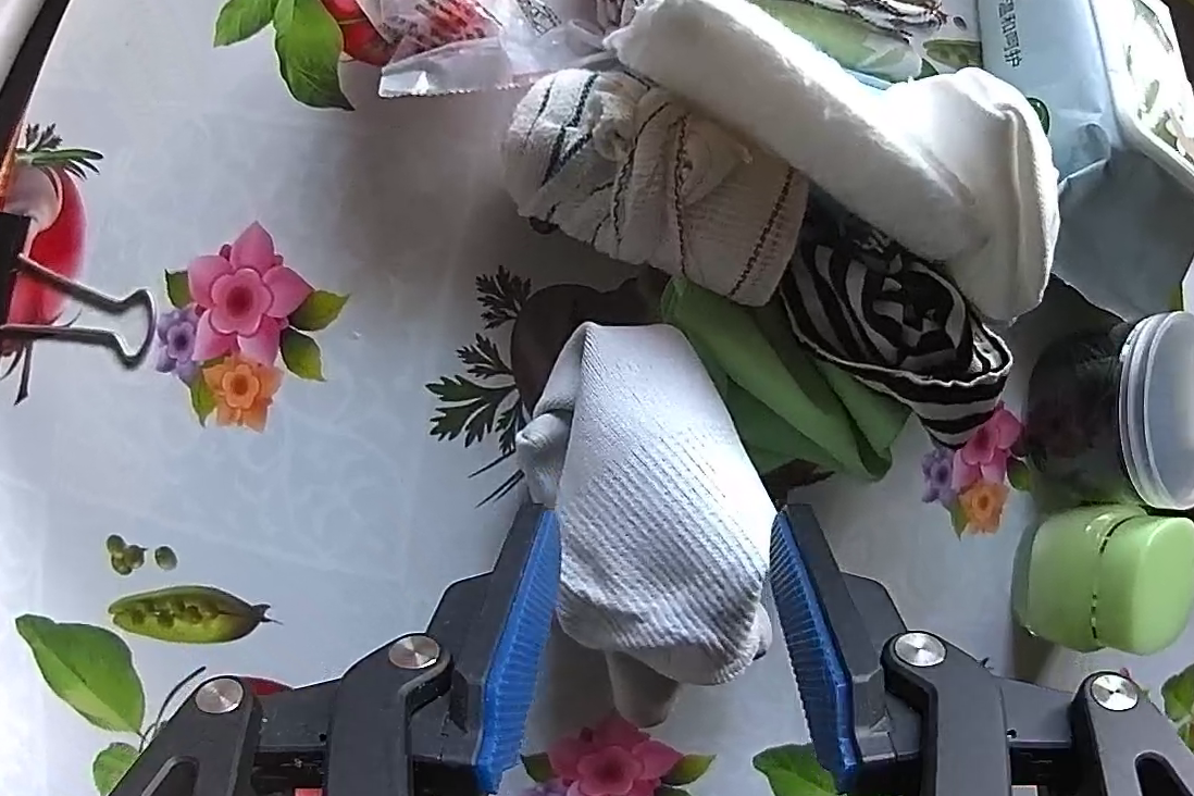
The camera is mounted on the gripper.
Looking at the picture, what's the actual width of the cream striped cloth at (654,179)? The cream striped cloth at (654,179) is approximately 4.3 cm in width.
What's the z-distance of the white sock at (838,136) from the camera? Relative to the camera, the white sock at (838,136) sits at a depth of 14.3 cm.
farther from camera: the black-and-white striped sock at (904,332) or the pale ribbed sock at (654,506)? Of the black-and-white striped sock at (904,332) and the pale ribbed sock at (654,506), the more distant from the viewpoint is the black-and-white striped sock.
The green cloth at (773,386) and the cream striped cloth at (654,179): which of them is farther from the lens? Given the green cloth at (773,386) and the cream striped cloth at (654,179), the farther one from the lens is the green cloth.
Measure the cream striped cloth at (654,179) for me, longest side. The longest measurement of the cream striped cloth at (654,179) is around 7.7 cm.
